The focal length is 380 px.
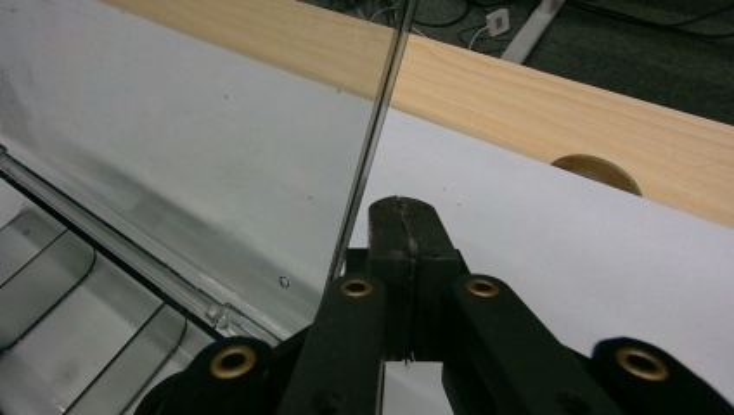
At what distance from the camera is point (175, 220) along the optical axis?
0.586 ft

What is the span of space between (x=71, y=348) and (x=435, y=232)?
0.501 feet

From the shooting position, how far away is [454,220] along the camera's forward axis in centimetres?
17.0

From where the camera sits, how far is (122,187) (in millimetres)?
192

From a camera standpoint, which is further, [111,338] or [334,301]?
[111,338]

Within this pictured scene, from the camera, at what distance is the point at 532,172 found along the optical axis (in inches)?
7.10

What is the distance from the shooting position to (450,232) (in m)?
0.167

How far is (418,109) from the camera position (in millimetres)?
241

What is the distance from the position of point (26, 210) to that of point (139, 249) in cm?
11.8

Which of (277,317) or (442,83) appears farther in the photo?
(442,83)

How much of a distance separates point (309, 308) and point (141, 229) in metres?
0.093

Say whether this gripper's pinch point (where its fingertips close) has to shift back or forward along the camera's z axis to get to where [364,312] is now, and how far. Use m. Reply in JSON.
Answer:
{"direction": "back", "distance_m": 0.047}

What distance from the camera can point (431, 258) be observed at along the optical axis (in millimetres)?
77

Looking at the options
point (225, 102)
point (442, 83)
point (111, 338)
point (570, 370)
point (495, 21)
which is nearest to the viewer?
point (570, 370)

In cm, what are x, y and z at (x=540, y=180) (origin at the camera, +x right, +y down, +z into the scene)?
(8.3, -1.3, 17.7)

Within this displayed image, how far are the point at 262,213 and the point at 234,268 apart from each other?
0.029 metres

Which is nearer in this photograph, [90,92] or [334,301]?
[334,301]

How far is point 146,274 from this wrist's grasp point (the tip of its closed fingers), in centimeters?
7.6

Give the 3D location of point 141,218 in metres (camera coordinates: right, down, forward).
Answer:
(-0.108, 0.005, 0.180)

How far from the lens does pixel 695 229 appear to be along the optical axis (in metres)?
0.158

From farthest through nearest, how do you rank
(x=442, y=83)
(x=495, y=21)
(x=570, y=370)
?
(x=495, y=21), (x=442, y=83), (x=570, y=370)

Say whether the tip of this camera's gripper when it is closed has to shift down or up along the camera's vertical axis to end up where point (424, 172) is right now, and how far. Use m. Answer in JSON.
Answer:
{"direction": "up", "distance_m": 0.026}

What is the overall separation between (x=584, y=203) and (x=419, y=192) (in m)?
0.074

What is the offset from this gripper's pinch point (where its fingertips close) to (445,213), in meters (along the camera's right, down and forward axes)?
(0.028, -0.006, 0.059)

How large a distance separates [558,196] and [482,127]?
0.075 m

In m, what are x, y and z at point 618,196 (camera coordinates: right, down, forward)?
(0.115, -0.005, 0.169)

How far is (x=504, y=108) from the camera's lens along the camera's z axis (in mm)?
237
